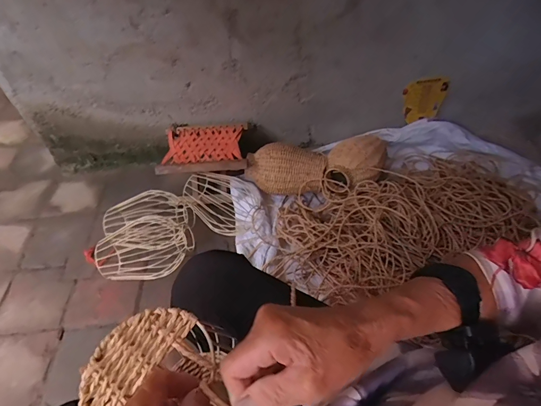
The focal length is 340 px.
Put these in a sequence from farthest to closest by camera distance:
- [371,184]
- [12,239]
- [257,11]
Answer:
1. [12,239]
2. [371,184]
3. [257,11]

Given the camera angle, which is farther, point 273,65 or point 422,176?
point 422,176

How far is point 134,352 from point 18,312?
92.5 centimetres

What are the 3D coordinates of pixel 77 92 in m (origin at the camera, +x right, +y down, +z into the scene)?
(-0.622, -0.357, 1.086)

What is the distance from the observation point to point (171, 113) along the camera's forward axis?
3.889ft

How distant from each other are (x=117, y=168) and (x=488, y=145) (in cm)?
147.9

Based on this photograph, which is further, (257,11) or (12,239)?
(12,239)

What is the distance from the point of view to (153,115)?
46.84 inches

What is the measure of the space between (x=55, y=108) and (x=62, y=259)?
502 millimetres

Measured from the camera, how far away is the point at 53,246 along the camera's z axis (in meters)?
1.134

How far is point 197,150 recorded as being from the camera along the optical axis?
1.131 meters

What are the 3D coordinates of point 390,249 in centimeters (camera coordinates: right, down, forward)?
(32.4, 12.6, 91.3)

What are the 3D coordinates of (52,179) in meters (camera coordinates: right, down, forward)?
(-0.882, -0.094, 1.367)

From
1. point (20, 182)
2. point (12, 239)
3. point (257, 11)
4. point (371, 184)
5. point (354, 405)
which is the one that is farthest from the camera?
point (20, 182)

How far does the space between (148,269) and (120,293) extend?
9.9 cm

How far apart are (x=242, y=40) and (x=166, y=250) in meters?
0.681

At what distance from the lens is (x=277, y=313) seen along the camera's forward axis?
250 millimetres

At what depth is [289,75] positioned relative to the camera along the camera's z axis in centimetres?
110.6

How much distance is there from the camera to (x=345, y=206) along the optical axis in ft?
3.437

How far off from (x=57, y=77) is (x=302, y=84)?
770 millimetres

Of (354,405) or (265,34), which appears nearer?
(354,405)

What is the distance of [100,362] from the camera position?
30.6cm

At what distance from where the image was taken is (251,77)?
3.664ft
